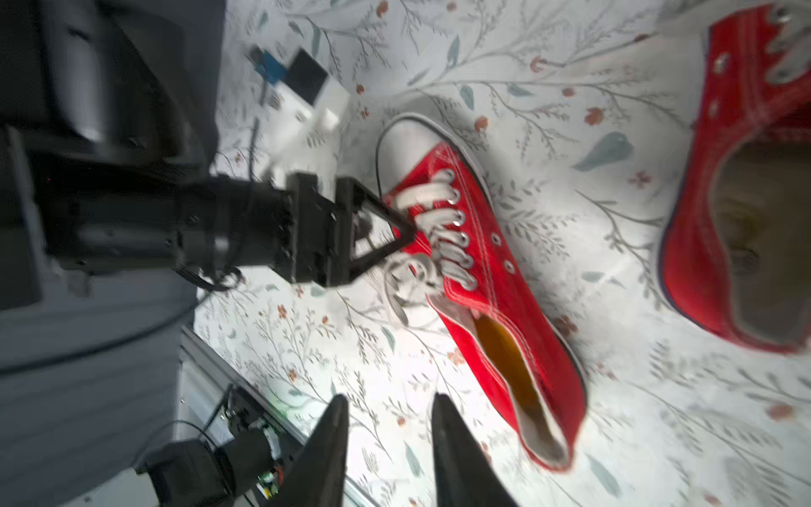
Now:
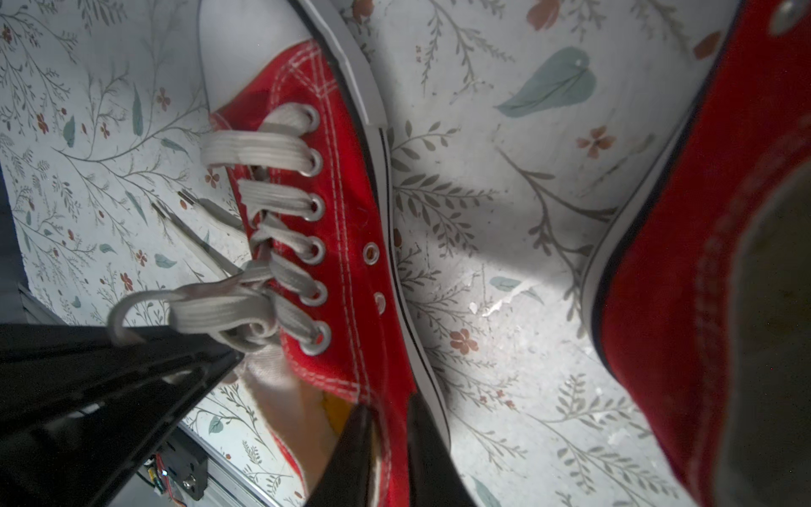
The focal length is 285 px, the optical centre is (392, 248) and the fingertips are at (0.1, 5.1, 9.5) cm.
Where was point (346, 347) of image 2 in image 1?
[485, 289]
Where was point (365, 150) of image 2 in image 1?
[481, 188]
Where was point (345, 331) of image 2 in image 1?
[484, 280]
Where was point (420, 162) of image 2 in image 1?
[522, 203]
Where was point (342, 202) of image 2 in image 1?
[475, 212]
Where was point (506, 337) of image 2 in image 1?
[599, 317]
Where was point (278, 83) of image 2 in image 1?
[431, 162]
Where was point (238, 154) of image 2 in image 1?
[416, 198]
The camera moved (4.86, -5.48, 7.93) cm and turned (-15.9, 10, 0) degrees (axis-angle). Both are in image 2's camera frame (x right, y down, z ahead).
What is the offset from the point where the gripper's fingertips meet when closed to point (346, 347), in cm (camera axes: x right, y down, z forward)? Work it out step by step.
In image 1: (485, 289)
Lens distortion: small
With the camera's turn undone = (485, 289) rotated by (15.9, -10, 0) degrees = (432, 209)
Parallax in y = 209 - 347 = -138 px
Pixels from centre = 209 - 248 = -39 px
Depth = (focal length · move down - pixels from centre · move ahead) / parallax = (285 · (-5.48) - (-39) · 7.93) / (-138) = (-1561.8 - (-309.27)) / (-138) = -1252.53 / (-138) = 9.1 cm
Right of the camera ≈ -1.5 cm
Down from the camera ≈ 2.9 cm
Offset = (right, down, depth) - fingertips = (-1.5, 2.9, 9.1) - (0.1, 5.1, 9.5) = (-1.6, -2.2, -0.4) cm
Between the fingers? no
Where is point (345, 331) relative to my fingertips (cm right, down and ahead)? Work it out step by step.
In image 1: (484, 280)
Lens distortion: small
With the camera's turn undone = (484, 280) rotated by (15.9, -10, 0) degrees = (432, 200)
Parallax in y = 200 - 331 = -131 px
Pixels from centre = 200 - 248 = -48 px
Depth = (focal length · move down - pixels from centre · move ahead) / parallax = (285 · (-5.48) - (-48) · 7.93) / (-131) = (-1561.8 - (-380.64)) / (-131) = -1181.16 / (-131) = 9.0 cm
Right of the camera = (x - centre x) · depth / focal length = (345 - 392) · 9.0 / 285 = -1.5 cm
Down from the camera = (y - centre y) · depth / focal length = (331 - 248) · 9.0 / 285 = 2.6 cm
Offset = (right, down, depth) - fingertips = (-1.5, 2.6, 9.0) - (0.1, 5.1, 9.5) = (-1.6, -2.5, -0.5) cm
Between the fingers? no
